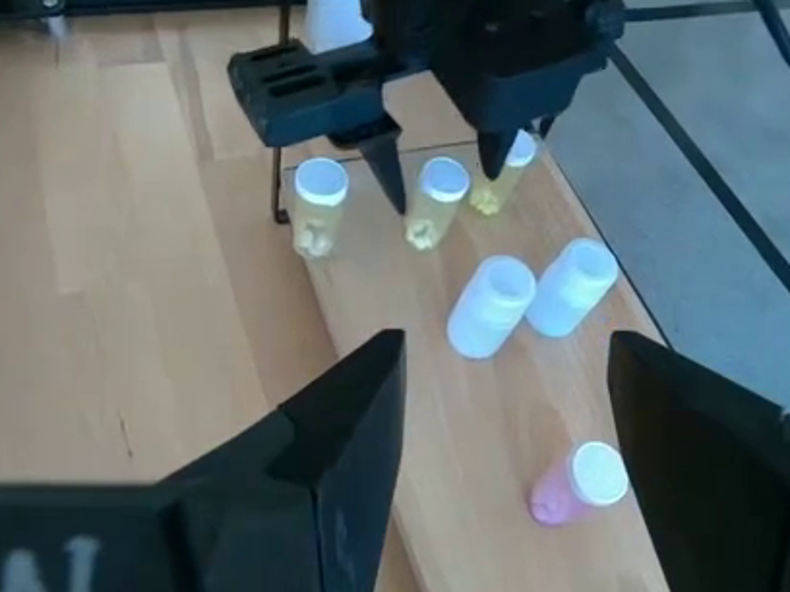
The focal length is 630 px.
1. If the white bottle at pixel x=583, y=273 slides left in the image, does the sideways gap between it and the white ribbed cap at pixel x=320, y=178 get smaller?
Yes
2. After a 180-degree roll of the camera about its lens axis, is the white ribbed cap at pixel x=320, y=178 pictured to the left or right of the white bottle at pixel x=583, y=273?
Right
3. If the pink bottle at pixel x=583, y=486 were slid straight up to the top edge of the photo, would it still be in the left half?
No
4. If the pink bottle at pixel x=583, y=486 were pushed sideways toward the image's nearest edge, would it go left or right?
Right
